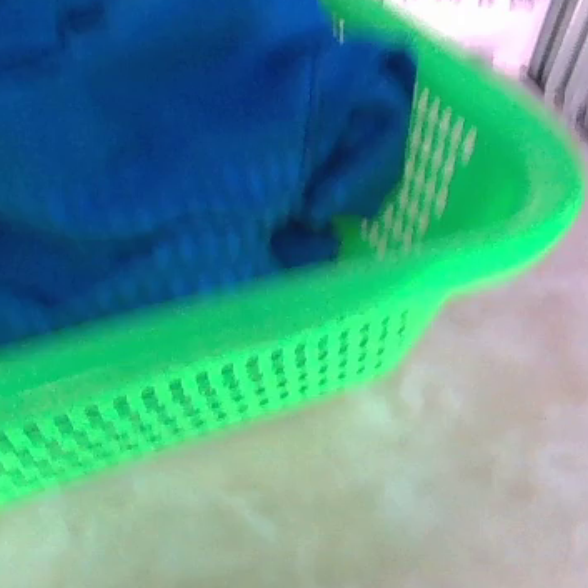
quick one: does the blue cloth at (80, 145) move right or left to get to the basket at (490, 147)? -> right
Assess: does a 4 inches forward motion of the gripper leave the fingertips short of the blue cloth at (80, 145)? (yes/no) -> Yes
